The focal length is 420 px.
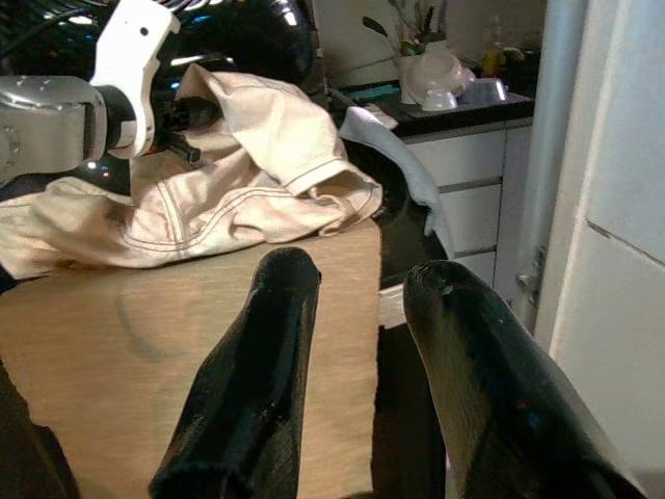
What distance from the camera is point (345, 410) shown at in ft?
1.414

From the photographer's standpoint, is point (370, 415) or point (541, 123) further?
point (370, 415)

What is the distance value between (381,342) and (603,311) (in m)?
0.192

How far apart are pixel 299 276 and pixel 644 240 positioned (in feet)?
0.879

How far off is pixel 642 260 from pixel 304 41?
54.1cm

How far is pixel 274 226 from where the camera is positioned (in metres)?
0.381

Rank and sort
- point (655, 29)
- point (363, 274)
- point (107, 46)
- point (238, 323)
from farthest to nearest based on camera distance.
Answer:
point (363, 274) → point (107, 46) → point (655, 29) → point (238, 323)

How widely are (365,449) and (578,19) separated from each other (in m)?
0.434

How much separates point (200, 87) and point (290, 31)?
1.004ft

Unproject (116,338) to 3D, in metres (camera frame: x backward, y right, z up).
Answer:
(-0.367, -0.186, -0.083)

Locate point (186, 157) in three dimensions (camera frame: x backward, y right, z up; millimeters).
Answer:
(-373, -127, 77)

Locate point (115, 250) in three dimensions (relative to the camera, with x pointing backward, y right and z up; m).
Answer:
(-0.369, -0.187, -0.005)

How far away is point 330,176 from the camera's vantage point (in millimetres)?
365

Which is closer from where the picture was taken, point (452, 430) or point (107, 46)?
point (452, 430)

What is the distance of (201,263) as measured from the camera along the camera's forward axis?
36.7 cm

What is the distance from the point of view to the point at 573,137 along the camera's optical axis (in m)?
0.290

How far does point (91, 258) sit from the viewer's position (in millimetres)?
364

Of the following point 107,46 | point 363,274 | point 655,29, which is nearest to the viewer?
point 655,29

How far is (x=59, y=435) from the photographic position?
0.405m

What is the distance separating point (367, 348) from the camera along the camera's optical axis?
0.411 m

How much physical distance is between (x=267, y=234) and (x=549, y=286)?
247 mm

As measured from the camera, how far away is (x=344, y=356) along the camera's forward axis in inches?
16.07

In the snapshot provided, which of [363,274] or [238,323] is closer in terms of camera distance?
[238,323]
